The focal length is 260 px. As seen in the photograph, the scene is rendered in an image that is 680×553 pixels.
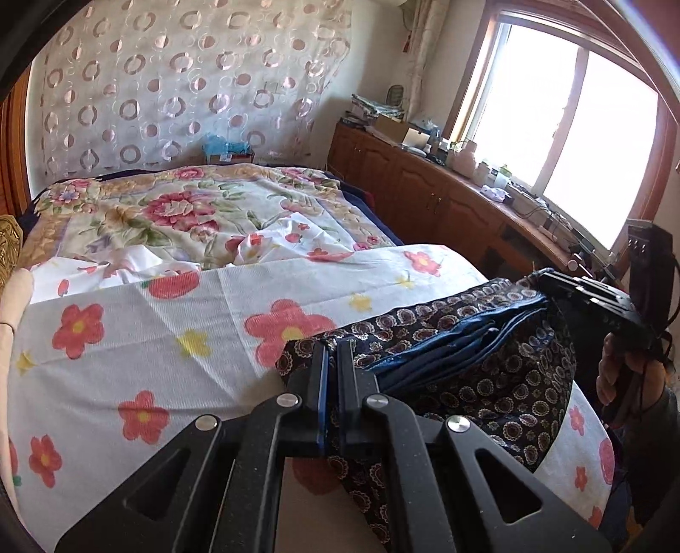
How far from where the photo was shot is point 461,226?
123.1cm

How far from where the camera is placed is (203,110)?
127.8cm

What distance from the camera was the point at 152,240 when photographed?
1.977 ft

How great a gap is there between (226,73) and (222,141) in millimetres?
488

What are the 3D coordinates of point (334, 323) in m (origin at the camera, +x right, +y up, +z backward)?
(0.001, -0.030, -0.207)

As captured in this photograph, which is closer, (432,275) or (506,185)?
(432,275)

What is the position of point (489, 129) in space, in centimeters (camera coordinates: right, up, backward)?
(104.7, 104.1, -128.6)

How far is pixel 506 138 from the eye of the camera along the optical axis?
121.6 centimetres

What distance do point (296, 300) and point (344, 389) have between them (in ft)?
0.447

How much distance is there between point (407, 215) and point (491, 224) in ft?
1.737

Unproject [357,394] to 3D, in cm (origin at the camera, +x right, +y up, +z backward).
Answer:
(0.9, -3.8, -8.7)

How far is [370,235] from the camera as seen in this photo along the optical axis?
94.0 cm

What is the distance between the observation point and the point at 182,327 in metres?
0.166

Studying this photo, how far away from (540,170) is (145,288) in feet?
6.025

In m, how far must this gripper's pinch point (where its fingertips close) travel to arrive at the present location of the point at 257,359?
0.065

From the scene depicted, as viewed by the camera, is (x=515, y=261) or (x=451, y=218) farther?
(x=451, y=218)

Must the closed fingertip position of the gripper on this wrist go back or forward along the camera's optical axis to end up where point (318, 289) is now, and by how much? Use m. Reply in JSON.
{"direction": "forward", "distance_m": 0.104}

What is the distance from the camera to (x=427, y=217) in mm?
1382

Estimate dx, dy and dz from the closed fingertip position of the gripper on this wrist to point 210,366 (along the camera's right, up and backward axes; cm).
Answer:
(-8.0, -1.8, -2.2)

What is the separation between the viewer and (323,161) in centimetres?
199.1

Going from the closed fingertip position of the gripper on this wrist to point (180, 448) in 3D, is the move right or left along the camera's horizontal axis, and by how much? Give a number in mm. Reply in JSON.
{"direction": "left", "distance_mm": 43}

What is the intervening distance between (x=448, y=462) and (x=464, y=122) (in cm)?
200.2

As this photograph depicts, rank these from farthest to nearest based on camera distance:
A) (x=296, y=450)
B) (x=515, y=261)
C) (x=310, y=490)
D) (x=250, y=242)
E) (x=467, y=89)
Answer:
(x=467, y=89)
(x=515, y=261)
(x=250, y=242)
(x=310, y=490)
(x=296, y=450)

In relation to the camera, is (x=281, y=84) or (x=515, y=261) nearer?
(x=515, y=261)

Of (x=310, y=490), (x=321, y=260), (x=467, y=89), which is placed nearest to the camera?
(x=310, y=490)

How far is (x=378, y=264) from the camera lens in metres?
0.289

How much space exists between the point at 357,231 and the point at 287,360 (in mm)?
826
